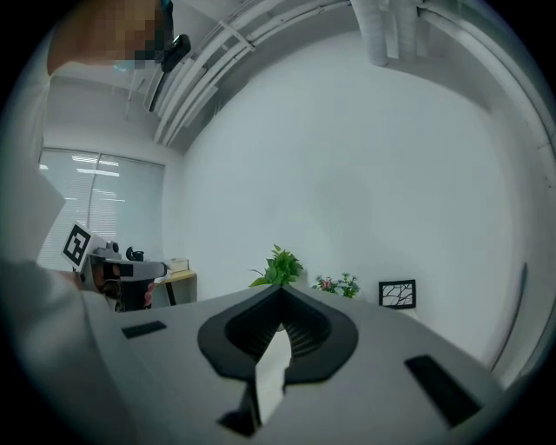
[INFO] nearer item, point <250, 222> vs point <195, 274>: point <250, 222>
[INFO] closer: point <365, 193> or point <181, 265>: point <365, 193>
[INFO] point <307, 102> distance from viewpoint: 62.3 cm
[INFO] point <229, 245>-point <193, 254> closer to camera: point <229, 245>
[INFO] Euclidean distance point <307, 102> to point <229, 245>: 111.1 cm
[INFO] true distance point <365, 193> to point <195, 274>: 182.0 cm
